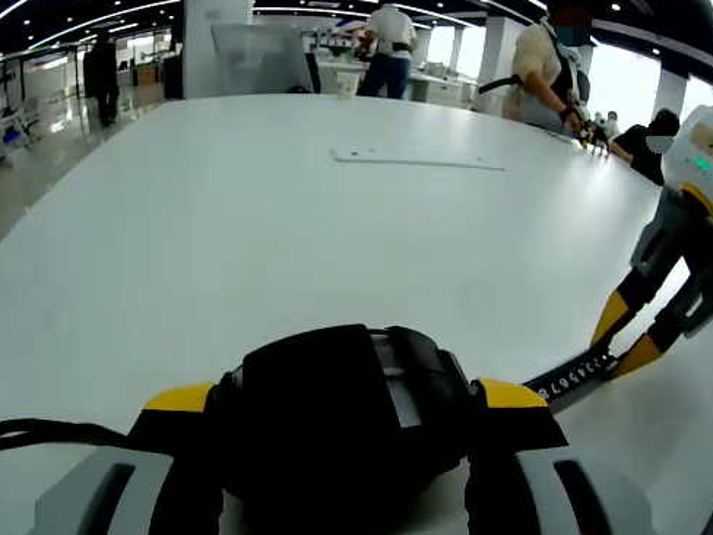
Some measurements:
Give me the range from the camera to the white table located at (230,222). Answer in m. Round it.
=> 0.29 m
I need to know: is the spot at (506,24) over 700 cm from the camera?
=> no
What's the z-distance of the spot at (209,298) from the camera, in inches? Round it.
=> 8 in
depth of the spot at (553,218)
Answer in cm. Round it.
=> 36 cm
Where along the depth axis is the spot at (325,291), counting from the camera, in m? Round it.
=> 0.23 m
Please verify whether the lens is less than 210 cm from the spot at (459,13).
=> no
